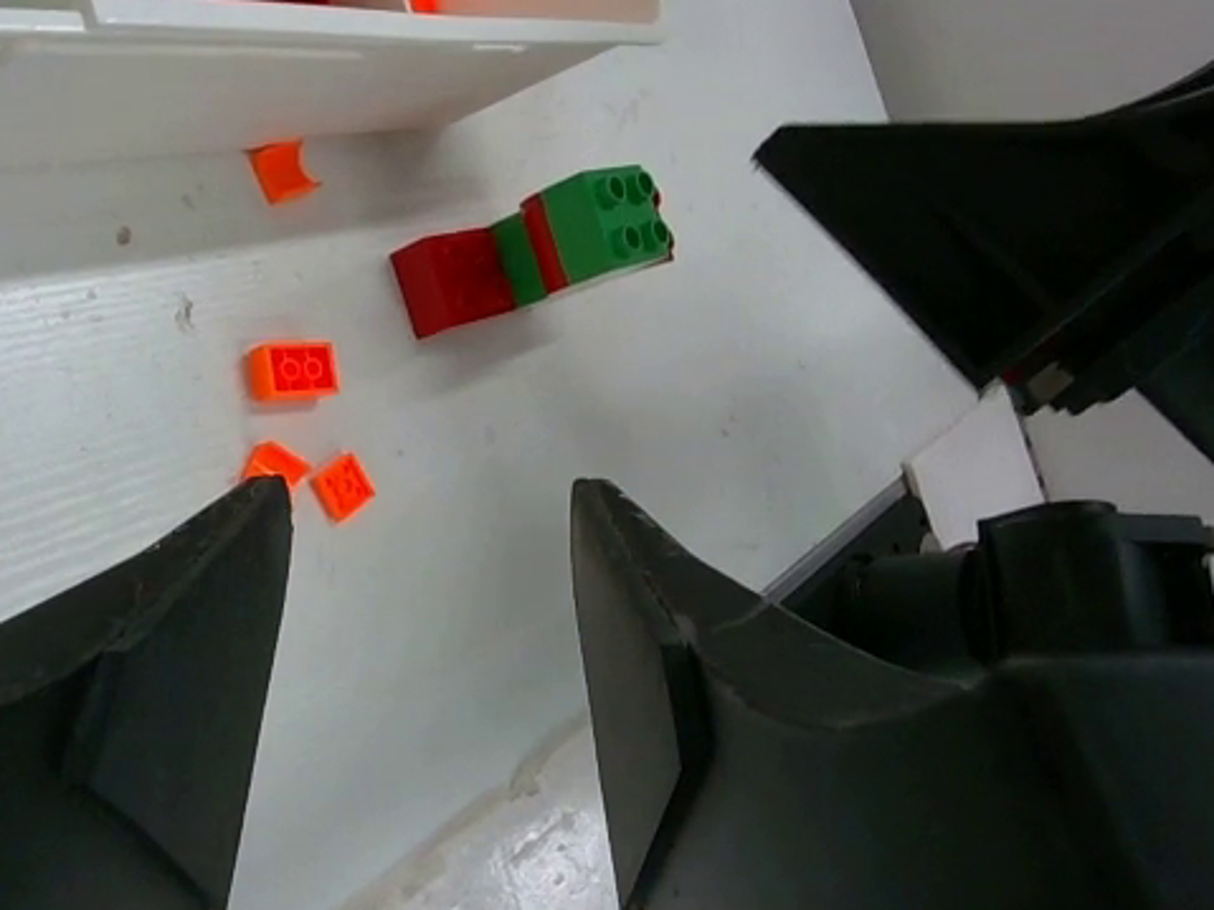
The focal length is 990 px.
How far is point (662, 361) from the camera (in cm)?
43.9
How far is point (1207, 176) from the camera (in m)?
0.208
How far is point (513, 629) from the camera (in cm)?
34.5
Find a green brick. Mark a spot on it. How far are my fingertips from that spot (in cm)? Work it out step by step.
Where the fingertips would meet: pixel (442, 497), depth ≈ 14.9 cm
Green brick: pixel (609, 229), depth ≈ 30.4 cm
Forward = object depth − fingertip depth = 30.4 − 14.9 = 15.5 cm
Right of the fingertips ≈ 4.5 cm
Down from the fingertips ≈ -6.5 cm
Straight-line distance = √(forward² + right² + down²) = √(15.5² + 4.5² + (-6.5)²) = 17.4 cm
